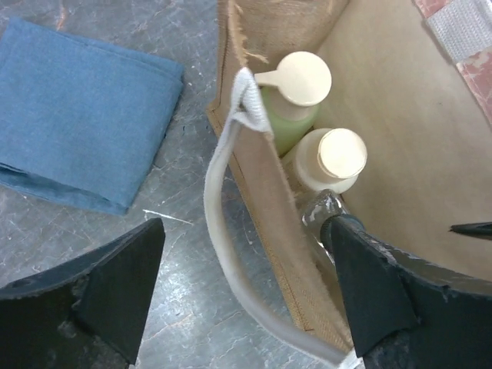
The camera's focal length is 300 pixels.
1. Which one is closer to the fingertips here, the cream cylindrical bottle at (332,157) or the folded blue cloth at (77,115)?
the cream cylindrical bottle
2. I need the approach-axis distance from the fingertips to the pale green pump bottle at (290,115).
14 cm
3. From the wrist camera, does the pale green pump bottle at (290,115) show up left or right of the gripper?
right
